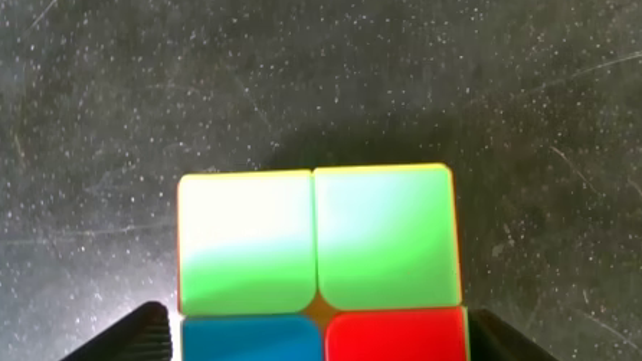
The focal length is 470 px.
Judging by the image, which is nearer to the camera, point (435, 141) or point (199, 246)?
point (199, 246)

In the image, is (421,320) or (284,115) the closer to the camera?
(421,320)

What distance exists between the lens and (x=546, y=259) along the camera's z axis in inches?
5.09

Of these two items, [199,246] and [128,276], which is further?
[128,276]

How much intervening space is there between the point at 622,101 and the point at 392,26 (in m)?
0.069

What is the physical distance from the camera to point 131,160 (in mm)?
134

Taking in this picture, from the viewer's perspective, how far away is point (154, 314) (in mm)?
88

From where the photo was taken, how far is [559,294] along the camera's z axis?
128 mm

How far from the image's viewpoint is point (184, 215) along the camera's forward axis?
84mm

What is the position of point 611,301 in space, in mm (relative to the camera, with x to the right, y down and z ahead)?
(78, 33, 128)

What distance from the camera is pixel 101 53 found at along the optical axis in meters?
0.138

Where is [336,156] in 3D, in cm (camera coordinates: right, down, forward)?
(0.4, -0.7, 13.3)

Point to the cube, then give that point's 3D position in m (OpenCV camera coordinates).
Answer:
(318, 295), at (0.000, 0.020, 0.082)

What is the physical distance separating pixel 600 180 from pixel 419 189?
0.077 metres

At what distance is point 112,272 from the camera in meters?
0.131

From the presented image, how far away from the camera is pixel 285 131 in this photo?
0.134 m

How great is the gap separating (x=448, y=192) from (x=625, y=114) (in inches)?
3.26

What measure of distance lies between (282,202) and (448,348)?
0.038 m
